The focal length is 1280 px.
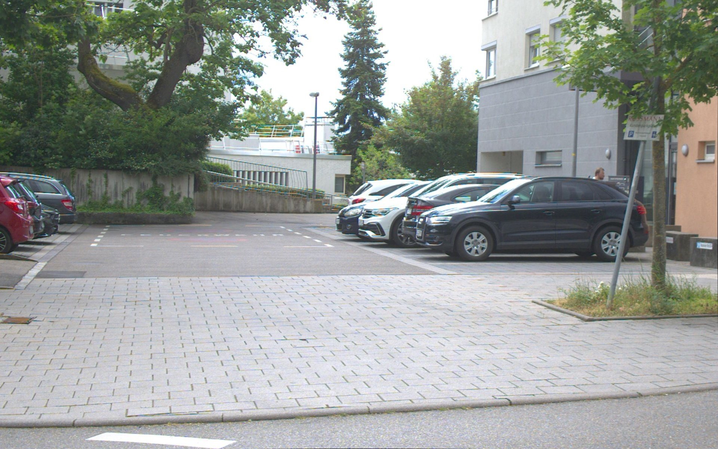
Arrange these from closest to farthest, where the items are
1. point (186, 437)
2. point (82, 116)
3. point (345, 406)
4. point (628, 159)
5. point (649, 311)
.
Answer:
point (186, 437) < point (345, 406) < point (649, 311) < point (628, 159) < point (82, 116)

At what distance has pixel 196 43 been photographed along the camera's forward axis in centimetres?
4200

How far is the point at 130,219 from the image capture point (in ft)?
127

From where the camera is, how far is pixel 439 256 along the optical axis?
997 inches

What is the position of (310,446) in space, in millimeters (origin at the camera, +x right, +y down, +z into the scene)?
(-285, 1404, 8005)

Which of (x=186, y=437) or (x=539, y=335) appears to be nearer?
(x=186, y=437)

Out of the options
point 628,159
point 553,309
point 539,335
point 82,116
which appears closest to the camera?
point 539,335

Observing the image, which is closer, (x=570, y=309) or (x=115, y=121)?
(x=570, y=309)

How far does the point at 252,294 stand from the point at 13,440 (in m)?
8.55

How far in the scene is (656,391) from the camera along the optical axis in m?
9.57

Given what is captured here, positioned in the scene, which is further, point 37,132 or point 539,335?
point 37,132

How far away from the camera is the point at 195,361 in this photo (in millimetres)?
11433

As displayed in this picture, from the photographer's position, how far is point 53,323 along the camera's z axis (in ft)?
46.8

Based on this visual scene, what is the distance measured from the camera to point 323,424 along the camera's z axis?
8682 mm

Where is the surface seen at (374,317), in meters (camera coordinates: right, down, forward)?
(0.20, 1.09, 14.49)

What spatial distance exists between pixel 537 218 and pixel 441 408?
14.9m

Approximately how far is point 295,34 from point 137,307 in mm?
25478

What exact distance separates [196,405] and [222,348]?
2913mm

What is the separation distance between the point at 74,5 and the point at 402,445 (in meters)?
13.3

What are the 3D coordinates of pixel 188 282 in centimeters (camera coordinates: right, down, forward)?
(-246, 91, 1877)

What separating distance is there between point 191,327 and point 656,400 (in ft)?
20.4

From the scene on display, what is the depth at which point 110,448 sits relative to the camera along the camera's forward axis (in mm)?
8096

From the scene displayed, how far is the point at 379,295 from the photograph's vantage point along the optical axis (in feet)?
55.6
